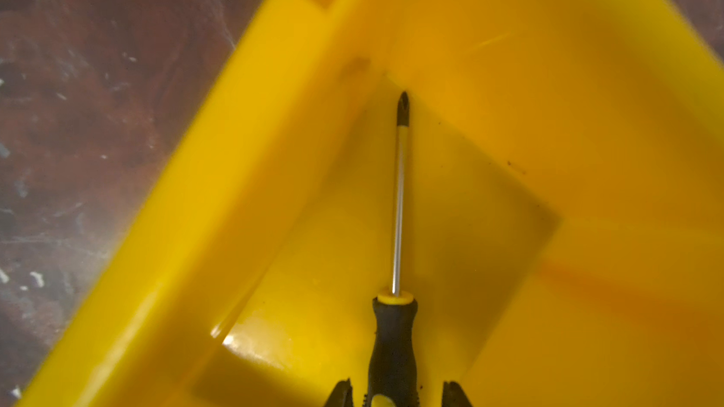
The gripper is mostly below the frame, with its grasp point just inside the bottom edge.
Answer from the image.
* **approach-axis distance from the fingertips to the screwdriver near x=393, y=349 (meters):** 0.018
